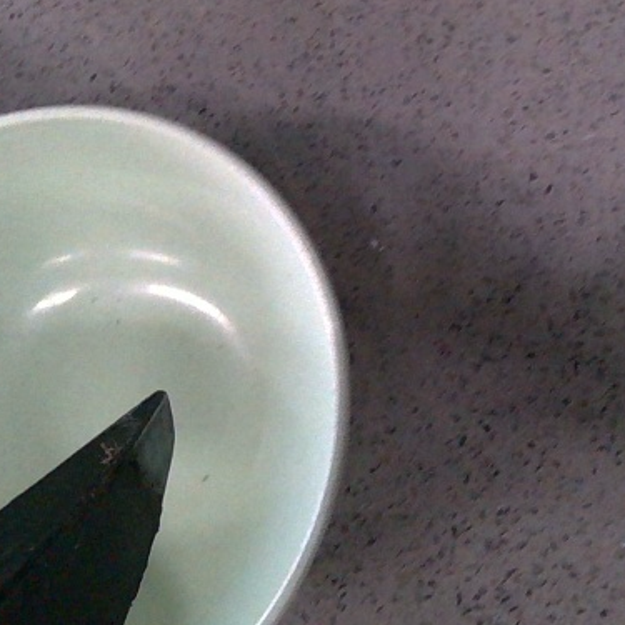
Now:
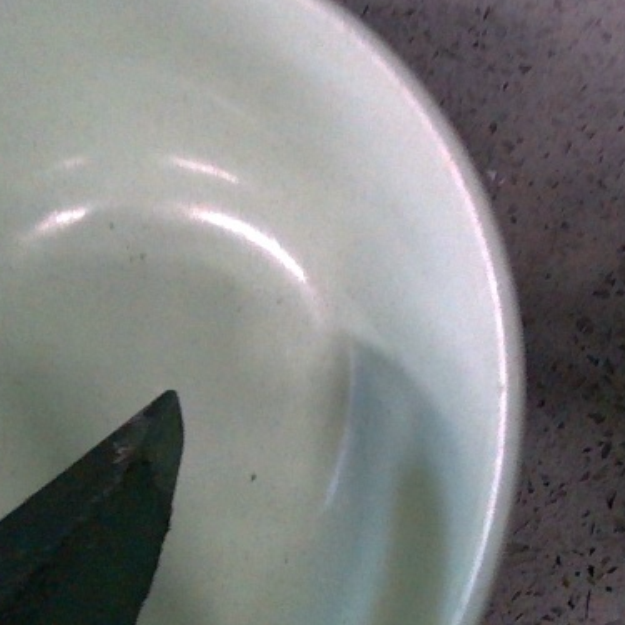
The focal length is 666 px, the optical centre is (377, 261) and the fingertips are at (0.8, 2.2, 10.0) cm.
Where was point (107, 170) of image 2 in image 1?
[89, 261]
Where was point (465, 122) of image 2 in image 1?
[353, 206]
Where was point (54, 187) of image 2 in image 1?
[50, 275]
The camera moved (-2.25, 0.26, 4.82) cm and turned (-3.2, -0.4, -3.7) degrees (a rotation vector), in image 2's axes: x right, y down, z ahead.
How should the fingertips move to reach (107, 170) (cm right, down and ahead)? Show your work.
Same point in image 1: (89, 261)
Lens distortion: small
With the camera's turn undone = (89, 261) rotated by (3.2, 0.4, 3.7) degrees = (96, 205)
Disparity in y = 205 − 170 = 35 px
Pixels from centre = 205 − 261 = -56 px
Depth = (focal length × move down − pixels from centre × move ahead) ÷ disparity = (666 × 0.26 − (-56) × 4.82) ÷ 35 = (173.16 − (-269.92)) ÷ 35 = 443.08 ÷ 35 = 12.7 cm
Right of the camera = (x − centre x) × depth ÷ focal length = (107 − 377) × 12.7 ÷ 666 = -5.1 cm
Down from the camera = (y − centre y) × depth ÷ focal length = (170 − 261) × 12.7 ÷ 666 = -1.7 cm
From the fingertips = (right, down, depth) − fingertips = (-5.1, -1.7, 12.7) − (0.8, 2.2, 10.0) = (-5.9, -3.9, 2.7) cm
Between the fingers? no
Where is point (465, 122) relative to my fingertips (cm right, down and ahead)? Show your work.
Same point in image 1: (353, 206)
Lens distortion: small
With the camera's turn undone = (353, 206) rotated by (3.2, 0.4, 3.7) degrees = (362, 167)
Disparity in x = 362 − 465 = -103 px
Pixels from centre = 362 − 377 = -15 px
Depth = (focal length × move right − pixels from centre × move ahead) ÷ disparity = (666 × (-2.25) − (-15) × 4.82) ÷ (-103) = (-1498.5 − (-72.3)) ÷ (-103) = -1426.2 ÷ (-103) = 13.8 cm
Right of the camera = (x − centre x) × depth ÷ focal length = (465 − 377) × 13.8 ÷ 666 = 1.8 cm
Down from the camera = (y − centre y) × depth ÷ focal length = (122 − 261) × 13.8 ÷ 666 = -2.9 cm
From the fingertips = (right, down, depth) − fingertips = (1.8, -2.9, 13.8) − (0.8, 2.2, 10.0) = (1.0, -5.1, 3.8) cm
Between the fingers? no
